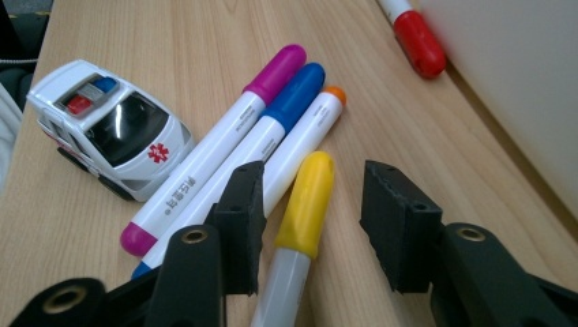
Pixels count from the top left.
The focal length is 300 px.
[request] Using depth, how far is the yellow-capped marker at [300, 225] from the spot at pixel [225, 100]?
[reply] 8.9 centimeters
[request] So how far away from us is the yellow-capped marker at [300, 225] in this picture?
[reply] 11.3 centimeters
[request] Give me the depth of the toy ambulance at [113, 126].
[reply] 11.6 centimeters
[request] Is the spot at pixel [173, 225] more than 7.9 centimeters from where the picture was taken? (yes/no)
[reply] yes
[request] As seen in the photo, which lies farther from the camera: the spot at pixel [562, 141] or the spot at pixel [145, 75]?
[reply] the spot at pixel [145, 75]
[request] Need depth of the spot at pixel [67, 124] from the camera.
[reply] 11.1 centimeters
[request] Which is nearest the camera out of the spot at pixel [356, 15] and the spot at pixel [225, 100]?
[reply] the spot at pixel [225, 100]
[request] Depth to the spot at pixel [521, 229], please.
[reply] 12.9 centimeters
